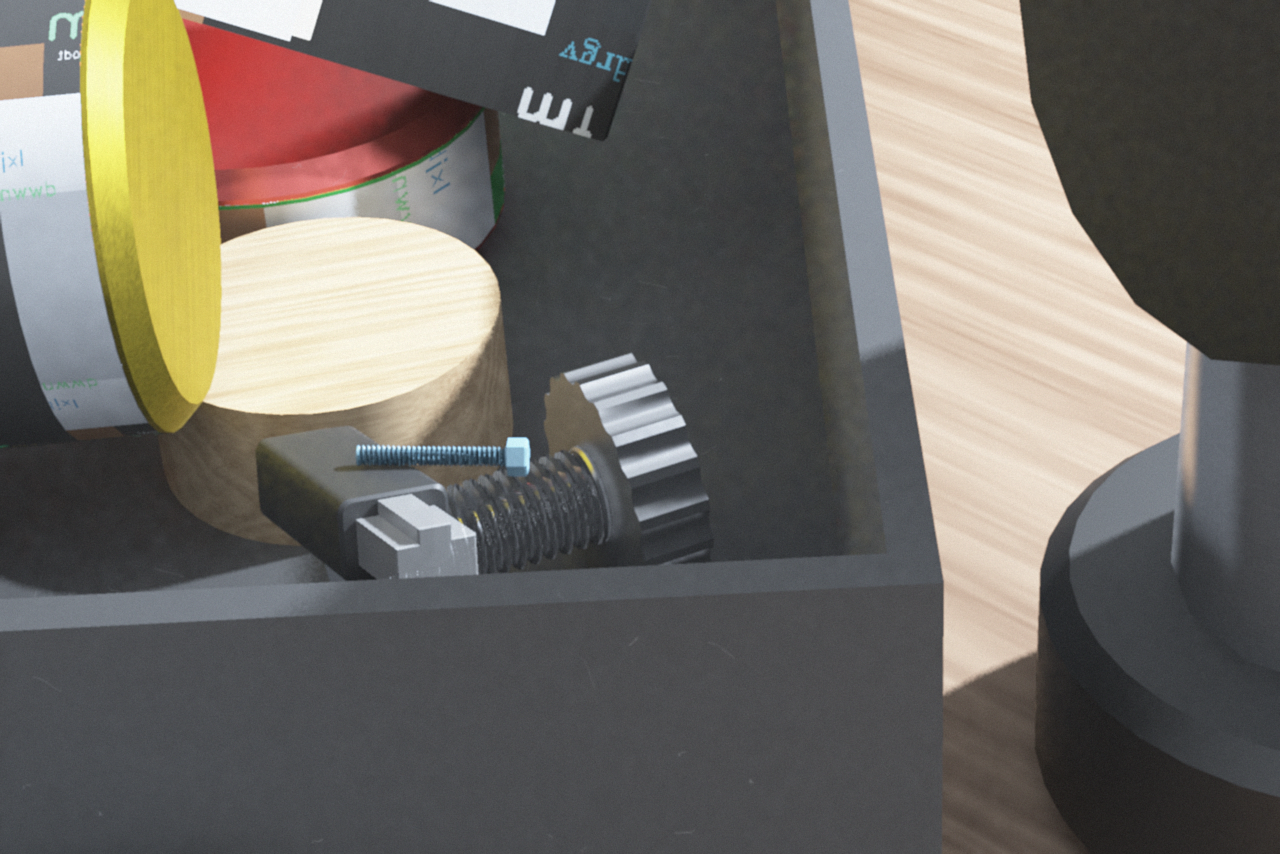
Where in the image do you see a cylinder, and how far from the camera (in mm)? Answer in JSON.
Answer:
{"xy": [343, 357], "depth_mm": 445}

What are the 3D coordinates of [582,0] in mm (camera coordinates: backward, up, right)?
(-476, 74, -10)

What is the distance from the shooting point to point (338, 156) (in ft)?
1.58

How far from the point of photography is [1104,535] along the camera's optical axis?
38.6cm

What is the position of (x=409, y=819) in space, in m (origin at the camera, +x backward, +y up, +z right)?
(-0.336, -0.048, -0.028)

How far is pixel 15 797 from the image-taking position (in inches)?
13.12

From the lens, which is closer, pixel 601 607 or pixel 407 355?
pixel 601 607

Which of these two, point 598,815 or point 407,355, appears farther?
point 407,355

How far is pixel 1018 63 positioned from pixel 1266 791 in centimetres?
25.8

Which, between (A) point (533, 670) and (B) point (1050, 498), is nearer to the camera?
(A) point (533, 670)

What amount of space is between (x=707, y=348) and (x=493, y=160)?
0.06 metres

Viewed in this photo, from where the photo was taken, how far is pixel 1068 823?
1.256ft

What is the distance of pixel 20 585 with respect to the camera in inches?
17.45

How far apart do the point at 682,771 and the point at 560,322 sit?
0.18m

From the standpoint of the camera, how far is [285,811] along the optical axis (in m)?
0.34

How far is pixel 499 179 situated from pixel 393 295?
6.7 centimetres

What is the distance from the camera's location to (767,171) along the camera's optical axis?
21.20 inches

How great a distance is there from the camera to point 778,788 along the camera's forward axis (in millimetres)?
334
